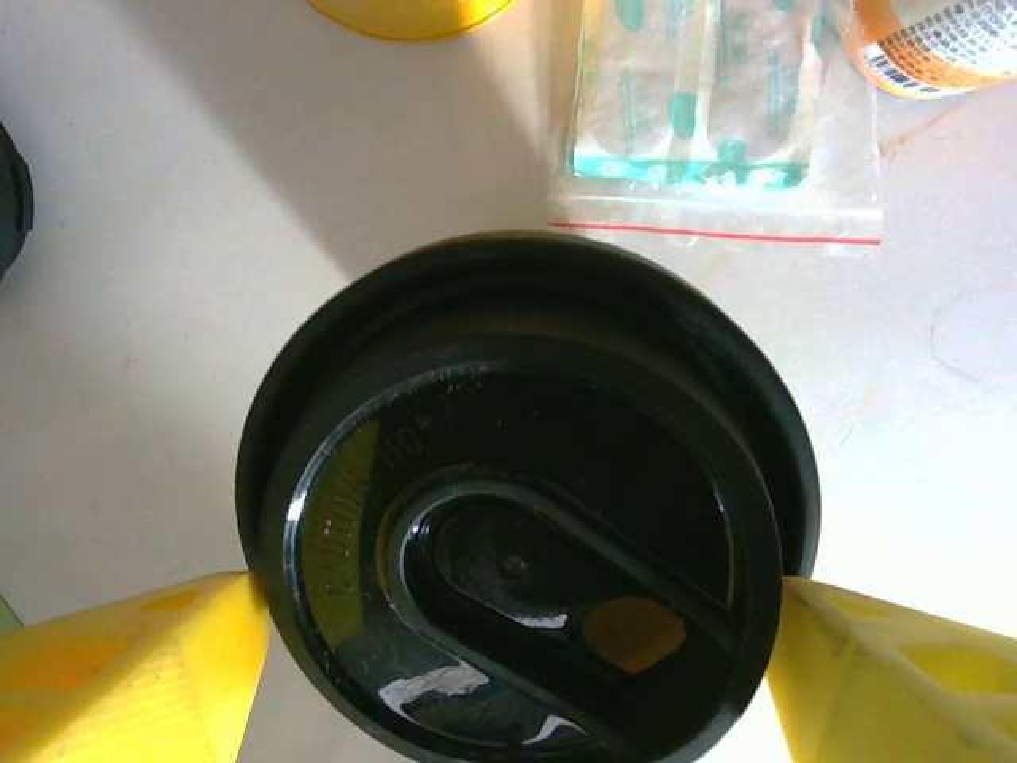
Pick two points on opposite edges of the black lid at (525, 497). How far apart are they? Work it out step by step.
Actual size ~ 8.5 cm
Endpoints: (237, 495), (817, 500)
Size in pixels = sqrt((817 - 237)**2 + (500 - 495)**2) = 580 px
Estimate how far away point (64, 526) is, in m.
0.232
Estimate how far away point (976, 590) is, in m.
0.212
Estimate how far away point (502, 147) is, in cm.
18.2
